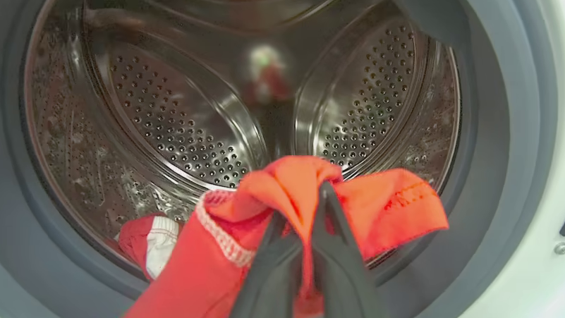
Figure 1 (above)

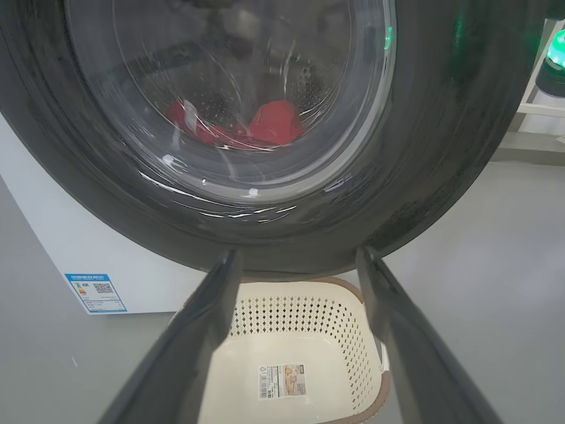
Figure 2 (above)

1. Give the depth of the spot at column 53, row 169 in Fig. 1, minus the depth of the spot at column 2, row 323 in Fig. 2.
-30.6 cm
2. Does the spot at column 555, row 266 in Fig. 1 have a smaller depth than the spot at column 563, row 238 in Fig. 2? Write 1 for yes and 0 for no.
1
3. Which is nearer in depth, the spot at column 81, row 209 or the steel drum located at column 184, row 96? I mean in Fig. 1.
the spot at column 81, row 209
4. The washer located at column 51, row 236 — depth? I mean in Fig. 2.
44.7 cm
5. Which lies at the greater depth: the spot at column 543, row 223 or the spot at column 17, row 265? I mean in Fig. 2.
the spot at column 543, row 223
